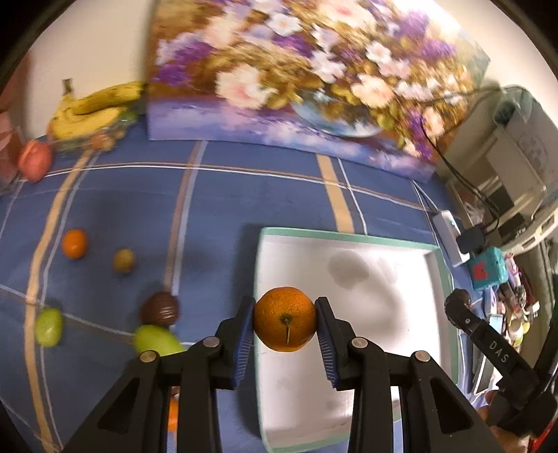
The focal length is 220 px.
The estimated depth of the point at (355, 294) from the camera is 24.4 centimeters.
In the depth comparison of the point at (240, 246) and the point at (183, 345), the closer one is the point at (183, 345).
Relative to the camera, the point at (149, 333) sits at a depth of 14.6 centimeters.
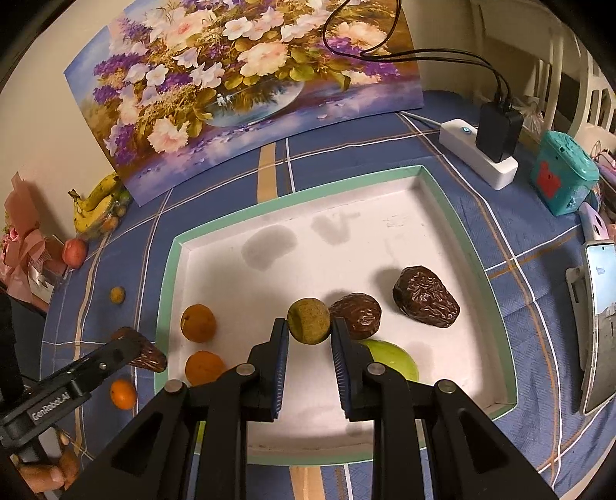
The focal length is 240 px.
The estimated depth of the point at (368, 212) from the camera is 22.7 centimeters.
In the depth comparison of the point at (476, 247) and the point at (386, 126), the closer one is the point at (476, 247).
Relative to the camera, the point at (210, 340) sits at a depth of 20.6 centimeters.
